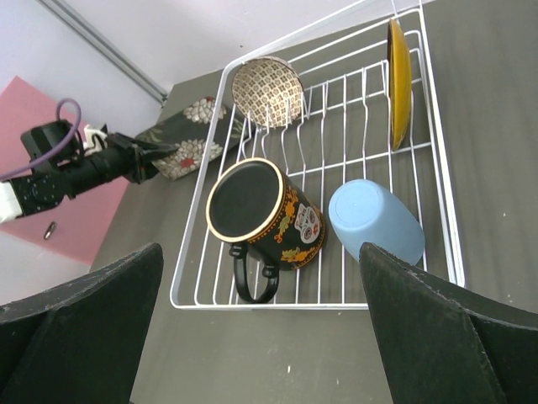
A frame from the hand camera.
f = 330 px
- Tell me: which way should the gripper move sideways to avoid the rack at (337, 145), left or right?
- Left.
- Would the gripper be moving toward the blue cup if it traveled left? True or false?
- False.
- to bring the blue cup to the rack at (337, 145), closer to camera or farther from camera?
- Farther.
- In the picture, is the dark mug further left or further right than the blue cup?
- Left.
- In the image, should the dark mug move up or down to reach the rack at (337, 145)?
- Up.
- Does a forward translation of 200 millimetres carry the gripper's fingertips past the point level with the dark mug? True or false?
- True.
